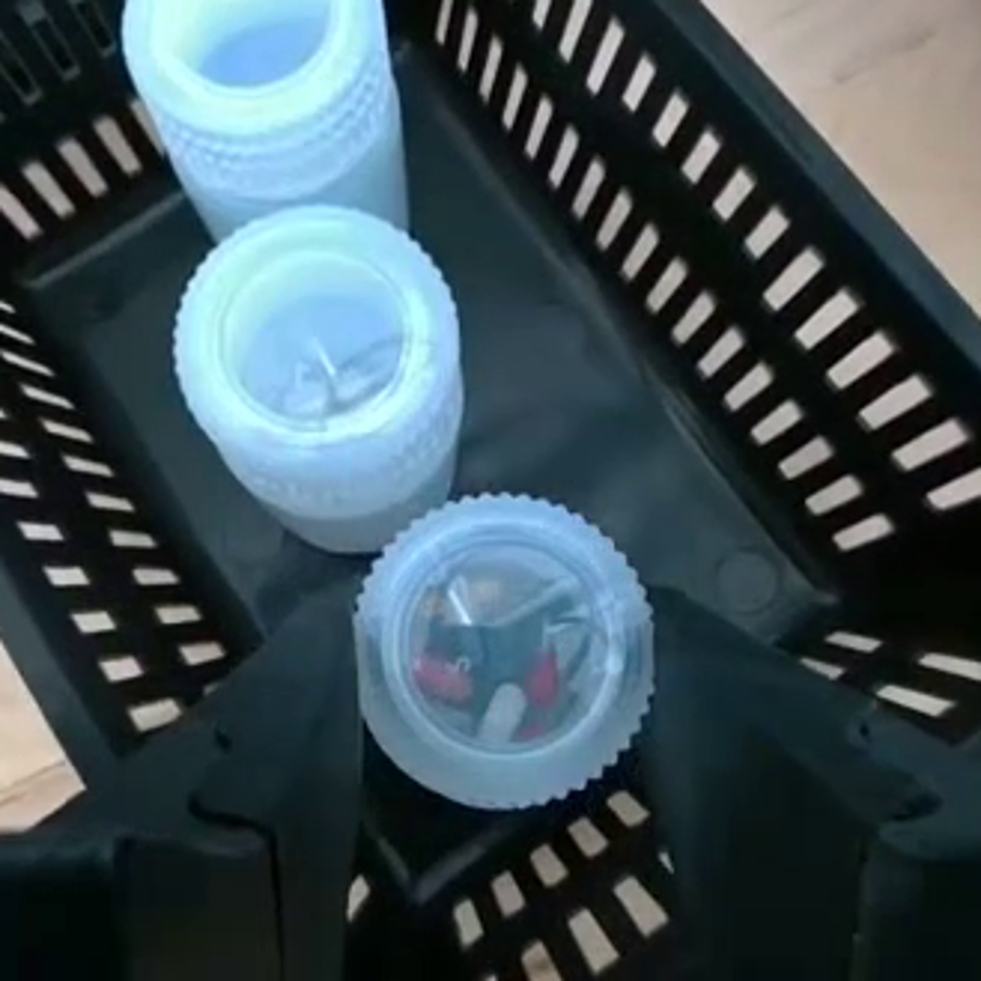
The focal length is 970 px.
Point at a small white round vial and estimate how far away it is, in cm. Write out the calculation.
Position in the image: (508, 648)
Endpoints: (503, 496), (503, 809)
Size in pixels = 809 - 496 = 313 px
Actual size ≈ 3.1 cm
Distance from the camera = focal length · actual size / size in pixels = 970 · 3.1 / 313 = 9.6 cm
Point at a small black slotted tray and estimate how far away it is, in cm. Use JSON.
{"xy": [848, 475], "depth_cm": 13.7}
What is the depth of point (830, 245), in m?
0.118
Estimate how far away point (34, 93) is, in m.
0.144
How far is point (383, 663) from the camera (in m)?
0.093
